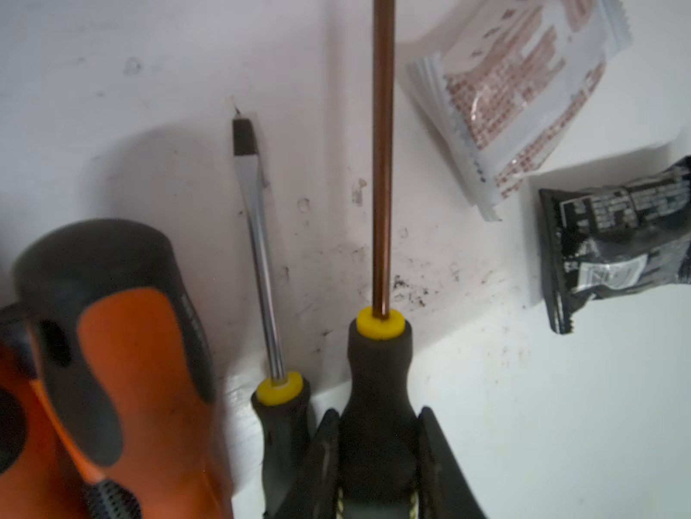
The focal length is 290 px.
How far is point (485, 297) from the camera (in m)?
0.12
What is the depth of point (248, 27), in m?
0.07
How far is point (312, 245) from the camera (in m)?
0.09
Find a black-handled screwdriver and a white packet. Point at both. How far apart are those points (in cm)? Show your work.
Black-handled screwdriver: at (282, 395), depth ≈ 8.7 cm
White packet: at (500, 92), depth ≈ 7.9 cm
Difference in the image plane ≈ 10.2 cm
Depth difference = 8.7 - 7.9 = 0.8 cm
Distance = √(difference in the image plane² + depth difference²) = √(10.2² + 0.8²) = 10.2 cm
